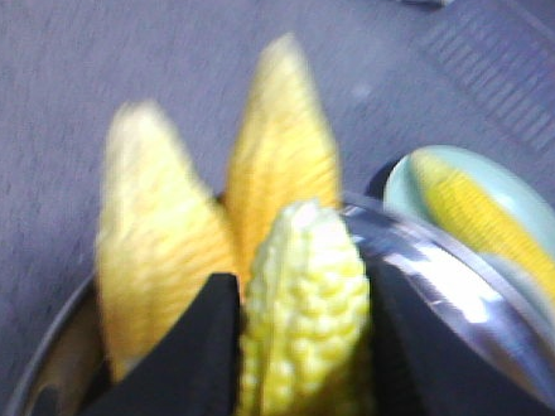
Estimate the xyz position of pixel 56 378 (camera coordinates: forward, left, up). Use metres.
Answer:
(0.200, 0.067, -0.052)

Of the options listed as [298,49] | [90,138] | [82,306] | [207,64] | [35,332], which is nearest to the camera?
[82,306]

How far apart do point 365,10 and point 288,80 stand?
54.3 centimetres

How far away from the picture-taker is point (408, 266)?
29.5 centimetres

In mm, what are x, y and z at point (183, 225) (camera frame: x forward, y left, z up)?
(181, 27, -5)

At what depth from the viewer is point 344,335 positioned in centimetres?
10.2

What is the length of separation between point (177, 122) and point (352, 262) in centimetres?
38.6

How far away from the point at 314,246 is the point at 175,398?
0.113 feet

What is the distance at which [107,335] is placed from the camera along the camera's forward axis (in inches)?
6.70

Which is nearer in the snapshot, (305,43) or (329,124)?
(329,124)

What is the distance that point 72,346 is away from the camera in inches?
8.13

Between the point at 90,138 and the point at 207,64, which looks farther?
the point at 207,64

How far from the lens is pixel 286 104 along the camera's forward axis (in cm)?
20.3

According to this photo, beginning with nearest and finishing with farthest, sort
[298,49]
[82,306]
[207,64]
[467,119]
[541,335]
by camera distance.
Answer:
[82,306] → [541,335] → [207,64] → [298,49] → [467,119]

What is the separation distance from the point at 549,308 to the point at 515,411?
28.9 cm

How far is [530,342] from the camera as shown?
0.955 feet

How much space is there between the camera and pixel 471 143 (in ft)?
2.047

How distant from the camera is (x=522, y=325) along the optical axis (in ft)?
0.961

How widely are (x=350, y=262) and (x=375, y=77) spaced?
1.796 feet

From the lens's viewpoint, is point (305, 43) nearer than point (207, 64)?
No

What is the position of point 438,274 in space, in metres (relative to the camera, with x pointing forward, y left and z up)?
(0.296, -0.076, -0.031)

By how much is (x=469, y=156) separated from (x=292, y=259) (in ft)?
1.592

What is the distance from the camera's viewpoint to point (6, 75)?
0.434 metres
